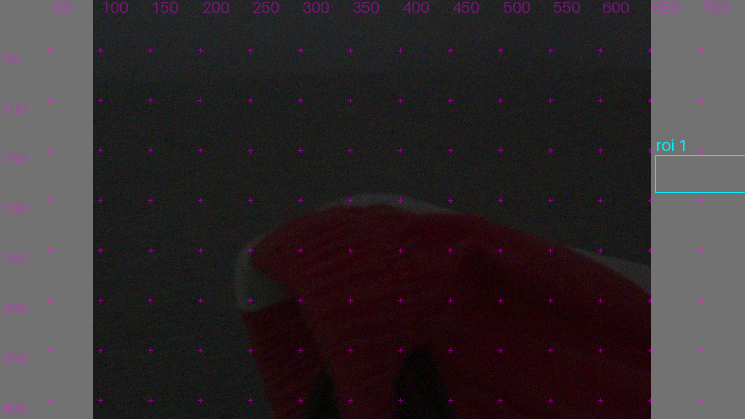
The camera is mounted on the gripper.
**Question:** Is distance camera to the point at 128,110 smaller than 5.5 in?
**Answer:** no

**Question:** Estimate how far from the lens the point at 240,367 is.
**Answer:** approximately 6.5 in

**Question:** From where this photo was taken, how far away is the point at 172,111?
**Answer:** approximately 10.1 in

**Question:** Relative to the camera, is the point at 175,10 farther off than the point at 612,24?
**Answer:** no

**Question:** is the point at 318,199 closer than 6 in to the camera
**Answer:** no

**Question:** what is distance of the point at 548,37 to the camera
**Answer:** approximately 18.4 in

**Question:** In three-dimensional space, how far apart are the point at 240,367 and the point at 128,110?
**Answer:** approximately 5.6 in

